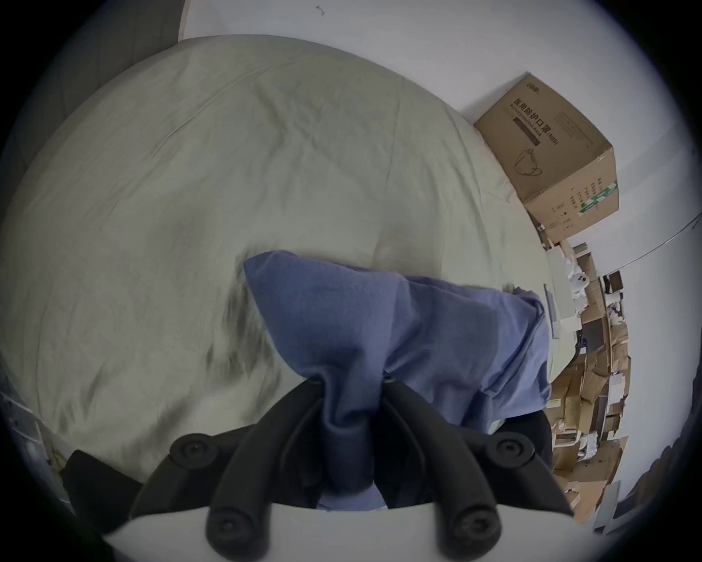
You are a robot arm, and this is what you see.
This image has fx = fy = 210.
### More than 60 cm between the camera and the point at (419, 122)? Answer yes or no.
no

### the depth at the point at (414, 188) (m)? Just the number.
0.244

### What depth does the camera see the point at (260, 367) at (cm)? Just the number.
11.9

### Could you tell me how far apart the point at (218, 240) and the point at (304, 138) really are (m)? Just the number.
0.154

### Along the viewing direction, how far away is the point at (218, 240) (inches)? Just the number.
5.1

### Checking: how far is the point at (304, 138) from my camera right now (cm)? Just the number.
19.5

